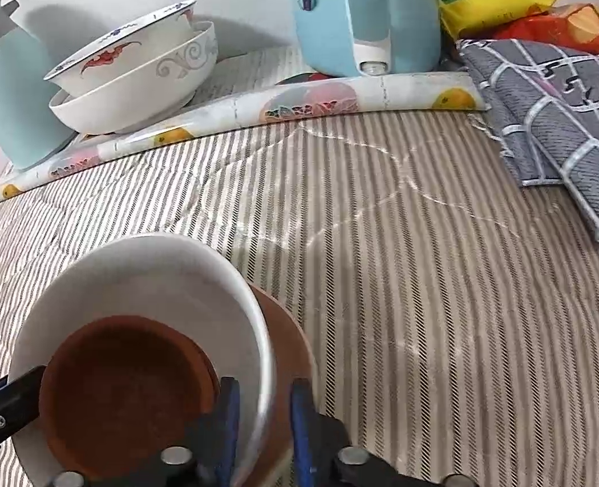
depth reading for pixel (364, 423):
0.151 metres
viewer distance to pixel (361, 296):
0.190 metres
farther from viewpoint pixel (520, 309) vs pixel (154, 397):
pixel (520, 309)
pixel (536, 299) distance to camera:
0.170 metres
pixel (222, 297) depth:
0.127 metres
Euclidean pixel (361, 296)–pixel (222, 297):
0.090 metres
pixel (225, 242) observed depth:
0.228 metres
